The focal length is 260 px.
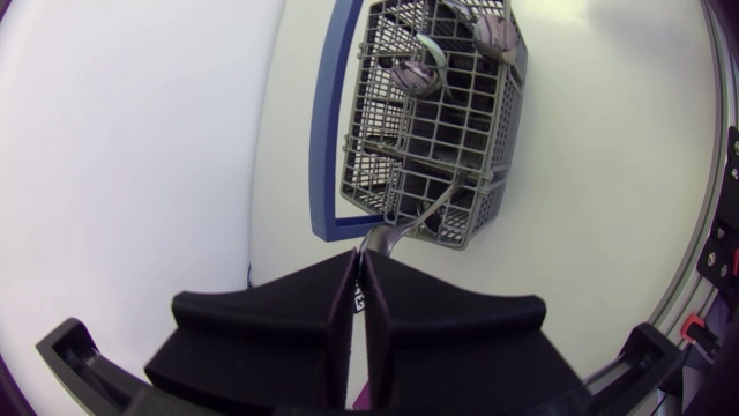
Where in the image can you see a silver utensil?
(407, 225)

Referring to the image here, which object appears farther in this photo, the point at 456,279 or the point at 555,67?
the point at 456,279

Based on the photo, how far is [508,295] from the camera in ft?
0.889

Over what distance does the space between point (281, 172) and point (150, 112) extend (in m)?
0.361

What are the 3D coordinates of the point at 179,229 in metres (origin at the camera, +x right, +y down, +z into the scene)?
(-0.495, 0.112, 0.596)

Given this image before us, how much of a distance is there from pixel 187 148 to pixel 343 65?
1.928ft

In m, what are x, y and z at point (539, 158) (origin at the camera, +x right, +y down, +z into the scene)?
(0.200, -0.033, 0.238)

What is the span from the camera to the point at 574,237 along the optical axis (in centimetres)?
21.3

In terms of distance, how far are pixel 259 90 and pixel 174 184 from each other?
1.089ft

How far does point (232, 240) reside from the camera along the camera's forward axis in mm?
741

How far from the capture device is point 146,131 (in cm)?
45.0

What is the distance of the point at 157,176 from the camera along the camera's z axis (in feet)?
1.669

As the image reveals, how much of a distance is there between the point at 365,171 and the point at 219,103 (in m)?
0.501

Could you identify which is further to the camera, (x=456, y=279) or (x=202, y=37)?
(x=202, y=37)

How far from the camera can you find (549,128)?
0.741ft

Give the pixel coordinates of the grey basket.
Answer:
(375, 127)

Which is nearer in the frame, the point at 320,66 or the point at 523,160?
the point at 320,66

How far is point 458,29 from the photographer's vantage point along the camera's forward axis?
0.576 ft

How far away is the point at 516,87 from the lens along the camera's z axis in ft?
0.657
